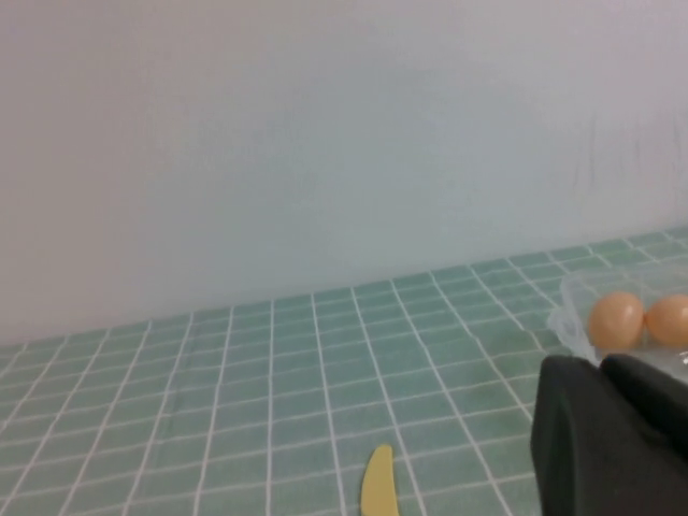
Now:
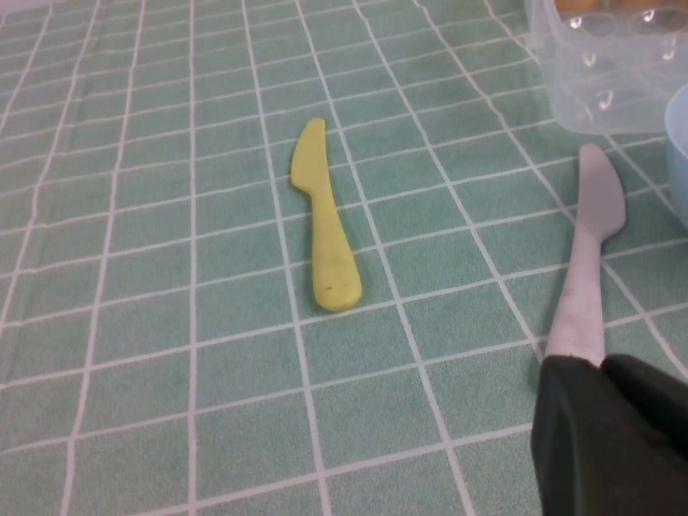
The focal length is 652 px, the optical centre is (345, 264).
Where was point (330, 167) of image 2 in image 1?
[398, 497]
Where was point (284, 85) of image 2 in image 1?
[353, 408]
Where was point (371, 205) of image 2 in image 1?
out of view
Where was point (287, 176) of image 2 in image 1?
[357, 506]
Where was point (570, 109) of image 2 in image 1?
hidden
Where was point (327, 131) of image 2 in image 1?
[394, 458]
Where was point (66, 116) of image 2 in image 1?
[156, 432]
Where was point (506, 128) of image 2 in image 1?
hidden
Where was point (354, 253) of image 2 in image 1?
out of view
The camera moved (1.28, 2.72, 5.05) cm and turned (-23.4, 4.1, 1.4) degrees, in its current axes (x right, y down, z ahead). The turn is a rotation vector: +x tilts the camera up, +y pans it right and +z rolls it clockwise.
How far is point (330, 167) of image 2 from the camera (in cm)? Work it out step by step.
Match in image 1: (398, 497)
Lens distortion: small
Corrected for the turn = (398, 497) rotated by (23.4, -4.1, -1.4) degrees = (351, 220)
Disparity in y = 220 − 167 = 53 px
Pixels from centre = 220 − 264 = -44 px
Depth = (focal length × move down − pixels from centre × move ahead) / disparity = (652 × 2.72 − (-44) × 5.05) / 53 = (1773.44 − (-222.2)) / 53 = 1995.64 / 53 = 37.7 cm
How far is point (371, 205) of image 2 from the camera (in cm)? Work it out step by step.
Match in image 1: out of view, so can't triangulate
Depth by eye ≈ 34.9 cm
